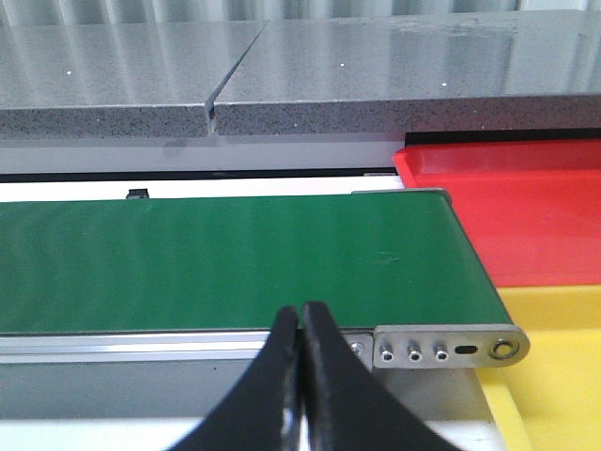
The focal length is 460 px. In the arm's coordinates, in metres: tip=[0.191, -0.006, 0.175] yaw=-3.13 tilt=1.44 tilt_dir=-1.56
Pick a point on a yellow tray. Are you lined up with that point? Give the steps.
Yellow tray: pixel (543, 399)
Spot straight below the gripper: below the picture
Error right in the picture ≈ 0.143 m
Error up in the picture ≈ 0.111 m
Picture right, in the arm's axes = (cos(yaw), sin(yaw)) = (cos(-3.13), sin(-3.13)) = (-1.000, -0.012)
Picture up, in the arm's axes = (-sin(yaw), cos(yaw)) = (0.012, -1.000)
Move = error right × picture right + error up × picture up = 0.143 × (-1.000, -0.012) + 0.111 × (0.012, -1.000) = (-0.142, -0.113) m
Goal = tip + move = (0.191, -0.006) + (-0.142, -0.113) = (0.049, -0.119) m
Distance to move = √((-0.142)² + (-0.113)²) = 0.181 m
Lined up (within 0.02 m)? 0.181 ≥ 0.02, so no
